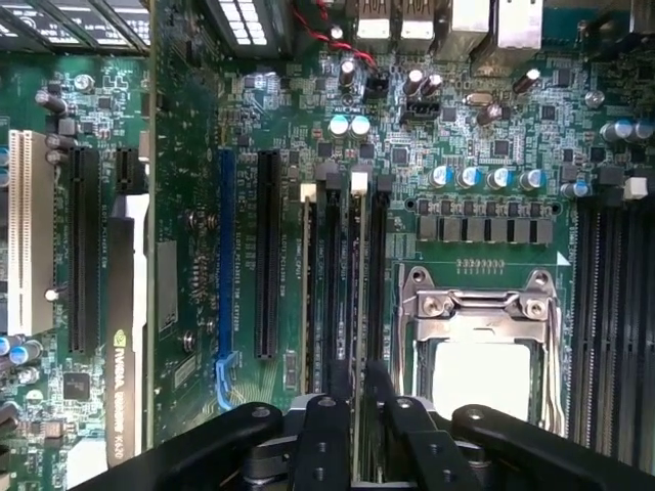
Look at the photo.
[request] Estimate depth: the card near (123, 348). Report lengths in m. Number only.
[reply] 0.112
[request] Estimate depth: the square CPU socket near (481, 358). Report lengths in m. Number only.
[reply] 0.177
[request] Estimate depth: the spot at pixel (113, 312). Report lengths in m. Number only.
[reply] 0.112
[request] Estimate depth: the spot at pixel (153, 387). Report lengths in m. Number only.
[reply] 0.113
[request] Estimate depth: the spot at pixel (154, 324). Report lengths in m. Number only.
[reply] 0.112
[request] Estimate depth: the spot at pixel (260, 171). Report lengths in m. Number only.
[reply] 0.176
